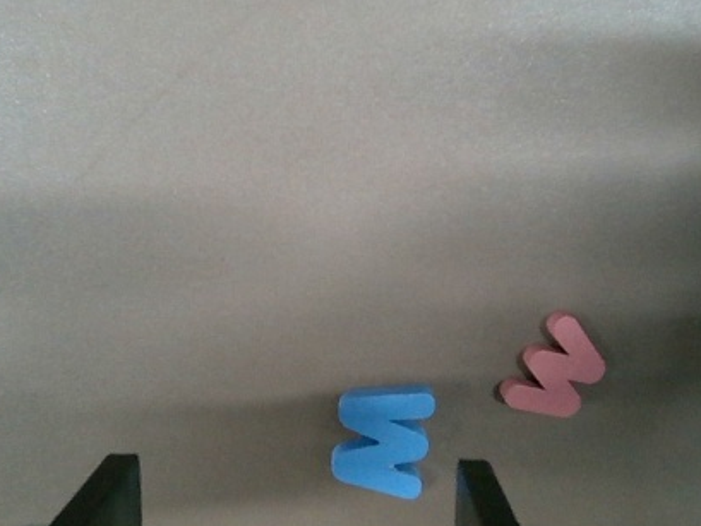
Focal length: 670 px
For someone standing across from the camera and looking straight back at it, is the red letter at (554,365) to the left or right of the blue letter at (386,442)?
left

In the camera image, which side of the red letter at (554,365), right or left, is the one farther from the gripper?
right

